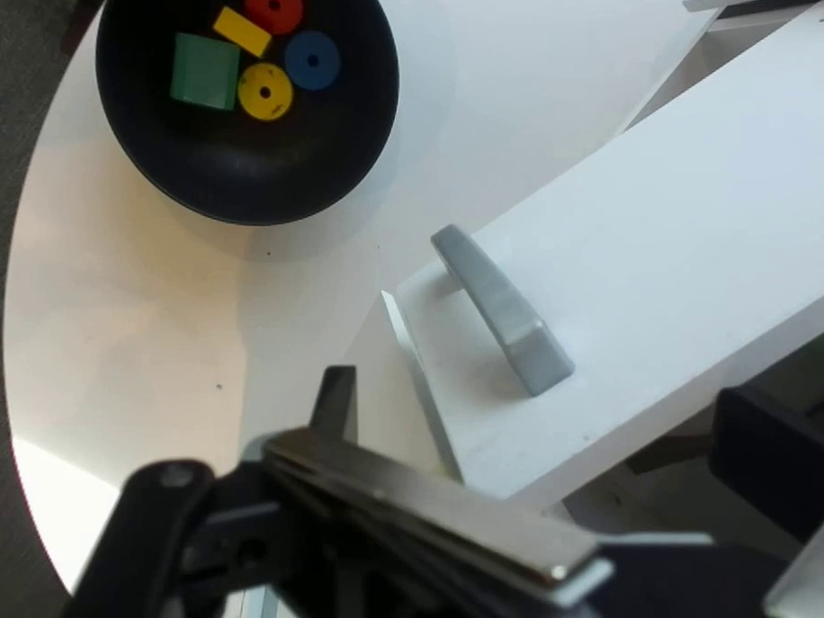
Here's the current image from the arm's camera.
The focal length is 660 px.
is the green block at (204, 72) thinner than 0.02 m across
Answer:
no
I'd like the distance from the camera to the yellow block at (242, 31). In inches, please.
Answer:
15.7 in
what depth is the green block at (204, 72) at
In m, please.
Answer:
0.402 m
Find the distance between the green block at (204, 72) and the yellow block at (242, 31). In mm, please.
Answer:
34 mm
